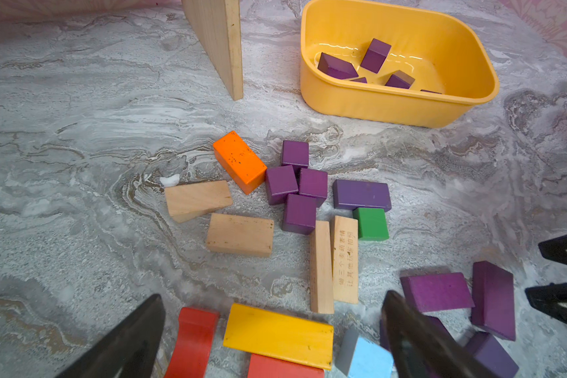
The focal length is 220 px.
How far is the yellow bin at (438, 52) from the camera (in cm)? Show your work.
Real size ≈ 16.7 cm
Edges: (391, 122), (406, 7)
Size in pixels = √((406 - 391)² + (122 - 7)²) = 116 px
Distance = focal length × real size / size in pixels = 220 × 16.7 / 116 = 31.7 cm
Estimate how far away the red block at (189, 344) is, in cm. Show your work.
Real size ≈ 2.9 cm
Edges: (176, 341), (210, 350)
Size in pixels = √((210 - 176)² + (350 - 341)²) = 35 px
Distance = focal length × real size / size in pixels = 220 × 2.9 / 35 = 18.2 cm
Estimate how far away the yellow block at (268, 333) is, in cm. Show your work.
Real size ≈ 8.9 cm
Edges: (227, 324), (332, 348)
Size in pixels = √((332 - 227)² + (348 - 324)²) = 108 px
Distance = focal length × real size / size in pixels = 220 × 8.9 / 108 = 18.1 cm
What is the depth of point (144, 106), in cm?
29.0
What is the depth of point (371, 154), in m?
0.290
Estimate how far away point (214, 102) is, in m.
0.302
